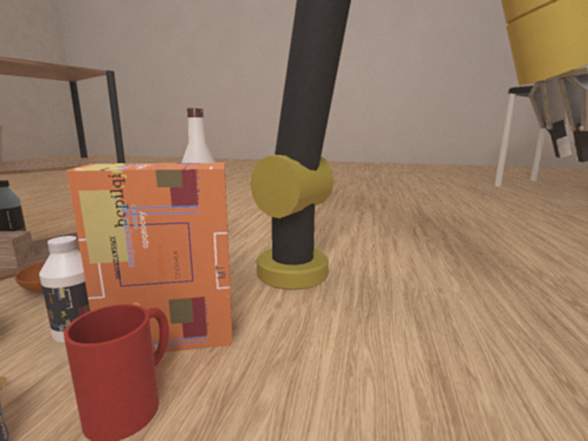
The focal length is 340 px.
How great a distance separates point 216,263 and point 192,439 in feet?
0.56

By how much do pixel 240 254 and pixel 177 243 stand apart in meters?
0.36

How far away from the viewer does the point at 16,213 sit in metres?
0.77

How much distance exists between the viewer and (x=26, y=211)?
3.562ft

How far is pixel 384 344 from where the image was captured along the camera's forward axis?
1.399ft

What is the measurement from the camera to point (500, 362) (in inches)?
15.59

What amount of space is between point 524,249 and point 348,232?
15.96 inches

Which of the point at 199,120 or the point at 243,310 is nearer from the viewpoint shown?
the point at 243,310

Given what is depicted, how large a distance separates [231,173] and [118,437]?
1.87 m

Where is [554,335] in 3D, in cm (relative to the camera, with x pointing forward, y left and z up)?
(44.8, -34.8, -15.4)

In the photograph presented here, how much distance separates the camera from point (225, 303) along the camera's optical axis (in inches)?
16.00

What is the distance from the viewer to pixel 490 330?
460 millimetres

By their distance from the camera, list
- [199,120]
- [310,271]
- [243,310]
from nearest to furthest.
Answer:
[243,310] → [310,271] → [199,120]

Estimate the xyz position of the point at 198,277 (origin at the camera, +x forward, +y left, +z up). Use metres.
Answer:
(0.392, 0.111, -0.067)

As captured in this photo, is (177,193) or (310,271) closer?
(177,193)

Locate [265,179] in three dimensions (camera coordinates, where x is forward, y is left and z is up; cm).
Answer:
(55.0, 4.7, 6.7)

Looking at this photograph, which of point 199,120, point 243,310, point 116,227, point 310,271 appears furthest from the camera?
point 199,120

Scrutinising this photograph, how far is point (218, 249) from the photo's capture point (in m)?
0.39

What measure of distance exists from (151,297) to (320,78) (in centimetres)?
37.4

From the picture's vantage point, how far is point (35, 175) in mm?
1929

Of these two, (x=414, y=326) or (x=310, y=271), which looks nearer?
(x=414, y=326)

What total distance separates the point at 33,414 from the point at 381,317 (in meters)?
0.41

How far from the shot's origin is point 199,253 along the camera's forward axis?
1.260 feet
